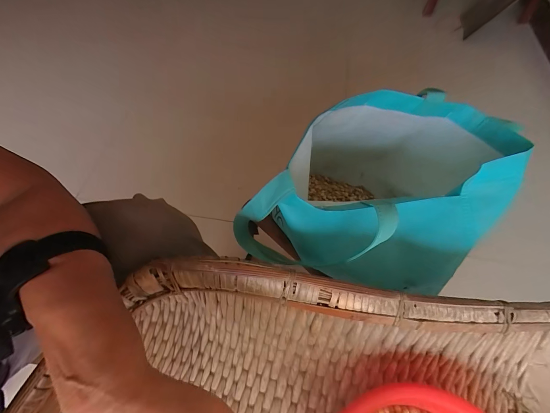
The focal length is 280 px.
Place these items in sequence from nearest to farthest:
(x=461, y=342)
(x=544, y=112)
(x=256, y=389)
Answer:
(x=461, y=342) < (x=256, y=389) < (x=544, y=112)

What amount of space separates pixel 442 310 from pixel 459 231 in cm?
14.0

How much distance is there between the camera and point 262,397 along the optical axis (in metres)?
0.328

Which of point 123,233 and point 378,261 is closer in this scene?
point 123,233

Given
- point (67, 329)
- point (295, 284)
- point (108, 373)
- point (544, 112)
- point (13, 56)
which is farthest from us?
point (544, 112)

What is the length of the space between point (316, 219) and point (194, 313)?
187mm

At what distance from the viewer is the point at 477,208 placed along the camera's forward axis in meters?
0.347

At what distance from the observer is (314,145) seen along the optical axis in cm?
45.0

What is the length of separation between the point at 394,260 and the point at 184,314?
29.4 centimetres

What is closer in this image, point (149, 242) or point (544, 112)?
point (149, 242)

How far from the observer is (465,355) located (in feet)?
0.999

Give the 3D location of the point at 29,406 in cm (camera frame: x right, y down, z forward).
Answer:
(-19.8, 16.1, 22.5)

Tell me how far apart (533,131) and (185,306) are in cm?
142.0

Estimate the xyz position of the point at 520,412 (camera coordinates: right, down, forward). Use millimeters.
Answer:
(278, 234, 316)

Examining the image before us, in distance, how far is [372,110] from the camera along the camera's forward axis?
1.230ft

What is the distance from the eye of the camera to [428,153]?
45.3 cm

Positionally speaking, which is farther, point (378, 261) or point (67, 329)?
point (378, 261)

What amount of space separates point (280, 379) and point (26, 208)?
0.310 meters

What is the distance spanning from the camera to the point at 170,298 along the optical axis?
32.6 cm

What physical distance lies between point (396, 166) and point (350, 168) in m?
0.077

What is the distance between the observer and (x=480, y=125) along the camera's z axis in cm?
39.7

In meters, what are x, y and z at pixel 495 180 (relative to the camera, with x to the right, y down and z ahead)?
(0.264, -0.032, 0.333)

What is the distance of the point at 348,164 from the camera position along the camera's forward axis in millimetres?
502
